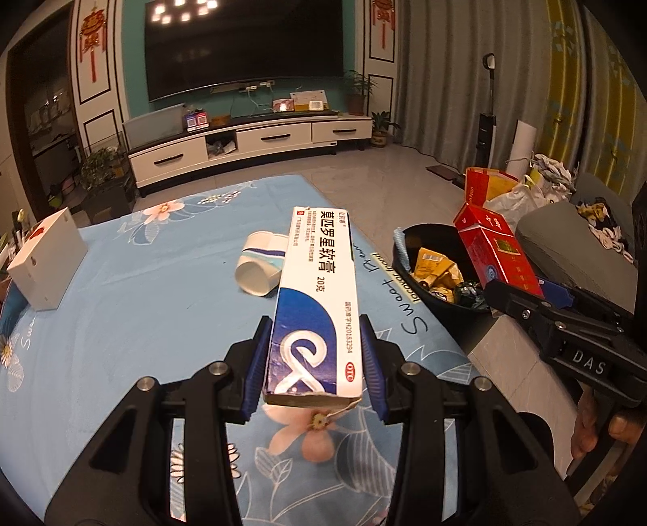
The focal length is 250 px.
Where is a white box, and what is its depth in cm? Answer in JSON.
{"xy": [315, 346], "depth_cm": 10.4}
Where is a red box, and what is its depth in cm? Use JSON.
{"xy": [497, 256], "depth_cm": 13.9}
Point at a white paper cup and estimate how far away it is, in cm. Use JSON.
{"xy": [259, 267], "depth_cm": 28.8}
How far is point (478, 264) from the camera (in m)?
0.156
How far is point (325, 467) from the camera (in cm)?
15.9
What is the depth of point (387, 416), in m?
0.061
